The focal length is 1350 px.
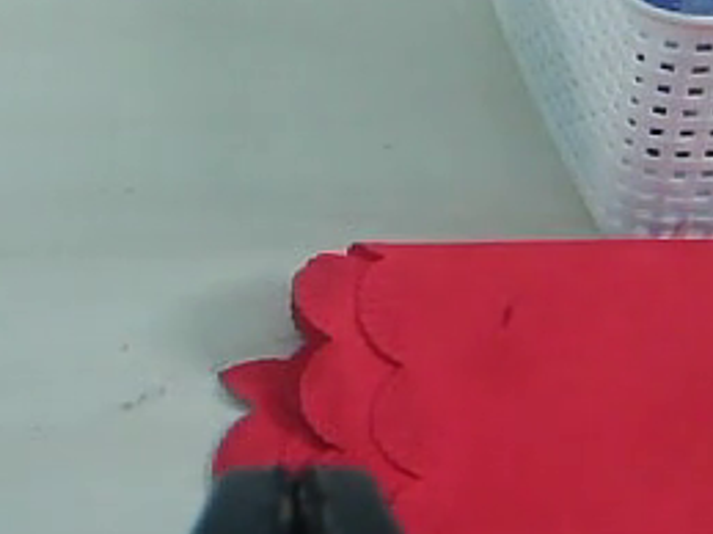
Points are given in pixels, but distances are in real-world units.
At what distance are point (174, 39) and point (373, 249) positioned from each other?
0.171 meters

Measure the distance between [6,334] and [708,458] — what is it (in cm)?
19.9

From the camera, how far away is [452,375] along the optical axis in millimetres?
375

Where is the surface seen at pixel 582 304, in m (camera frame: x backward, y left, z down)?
(-0.398, -0.065, 0.011)

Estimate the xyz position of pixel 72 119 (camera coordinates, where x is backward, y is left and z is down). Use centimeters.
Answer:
(-48.7, 10.3, -5.4)

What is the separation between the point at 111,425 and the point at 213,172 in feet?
0.411

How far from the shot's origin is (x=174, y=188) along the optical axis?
0.456 metres

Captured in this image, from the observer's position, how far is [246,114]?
49.5 centimetres

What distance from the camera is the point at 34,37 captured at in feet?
1.758

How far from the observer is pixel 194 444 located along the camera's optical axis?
1.190 ft

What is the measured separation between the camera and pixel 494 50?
537mm

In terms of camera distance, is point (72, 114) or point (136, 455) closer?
point (136, 455)

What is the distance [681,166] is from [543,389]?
0.087 m

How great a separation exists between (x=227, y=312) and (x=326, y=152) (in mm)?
94

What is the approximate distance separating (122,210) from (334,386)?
11.6cm

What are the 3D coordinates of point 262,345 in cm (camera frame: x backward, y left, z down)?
(-39.5, 2.7, 2.3)

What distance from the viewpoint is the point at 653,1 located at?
0.459 m

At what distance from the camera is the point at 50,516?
34.2 cm

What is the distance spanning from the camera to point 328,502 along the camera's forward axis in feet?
0.356
